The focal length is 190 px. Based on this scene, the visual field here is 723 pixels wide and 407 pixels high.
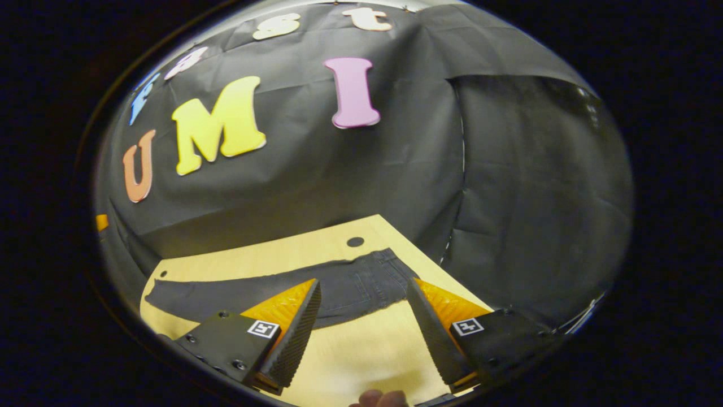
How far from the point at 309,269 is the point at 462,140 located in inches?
32.39

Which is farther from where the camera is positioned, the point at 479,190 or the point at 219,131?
the point at 479,190

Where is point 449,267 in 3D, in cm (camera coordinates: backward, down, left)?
(-89.3, 38.5, -49.7)

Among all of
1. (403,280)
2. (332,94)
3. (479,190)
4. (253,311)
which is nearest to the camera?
(253,311)

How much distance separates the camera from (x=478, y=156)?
639 mm

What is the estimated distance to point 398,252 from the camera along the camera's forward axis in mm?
476

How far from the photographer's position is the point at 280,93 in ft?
1.379

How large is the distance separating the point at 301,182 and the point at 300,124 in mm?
213

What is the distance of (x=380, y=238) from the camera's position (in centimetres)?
56.4

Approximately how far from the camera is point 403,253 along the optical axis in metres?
0.471

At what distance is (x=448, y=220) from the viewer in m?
0.805

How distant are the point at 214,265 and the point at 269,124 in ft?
1.916

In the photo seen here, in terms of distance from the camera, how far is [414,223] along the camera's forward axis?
74.2 cm

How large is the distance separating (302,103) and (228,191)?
1.281 feet

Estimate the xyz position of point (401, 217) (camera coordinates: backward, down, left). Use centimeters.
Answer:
(-73.4, 4.4, -16.0)

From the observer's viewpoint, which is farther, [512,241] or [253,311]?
[512,241]

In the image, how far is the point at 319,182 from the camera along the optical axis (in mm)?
579
